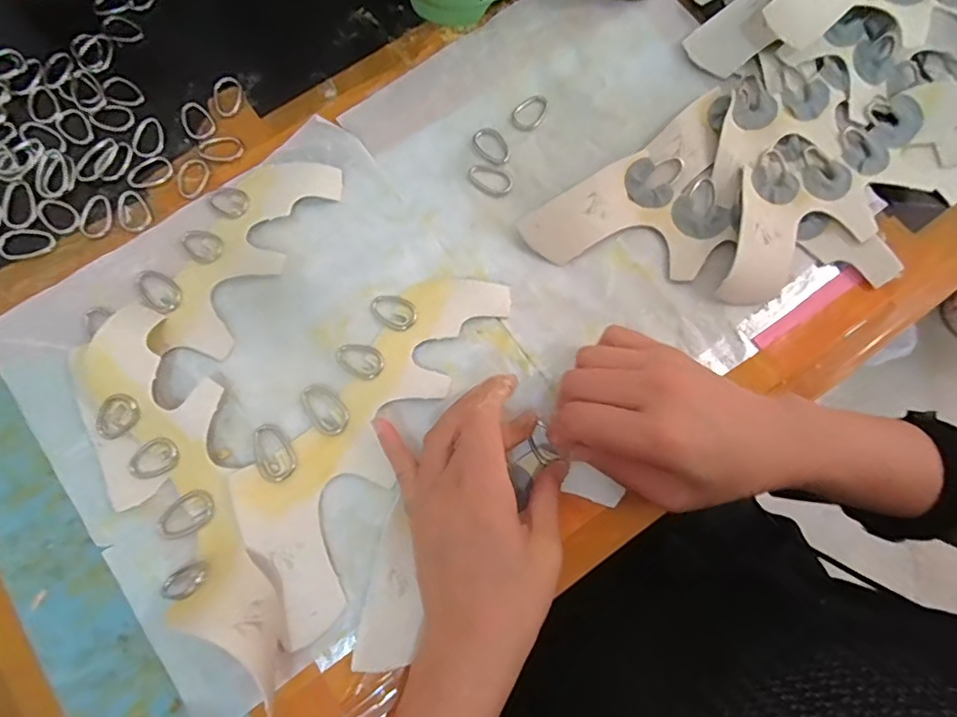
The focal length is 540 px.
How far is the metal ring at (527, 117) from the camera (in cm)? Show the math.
Endpoints: (510, 113), (546, 113)
True span: about 2.4 cm
Span in pixels = 546 - 510 = 36 px
Distance = focal length * true span / span in pixels = 540 * 2.4 / 36 = 36.0 cm
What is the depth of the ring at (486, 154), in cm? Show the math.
Endpoints: (490, 127), (490, 163)
True span: about 2.4 cm
Span in pixels = 163 - 127 = 36 px
Distance = focal length * true span / span in pixels = 540 * 2.4 / 36 = 36.0 cm
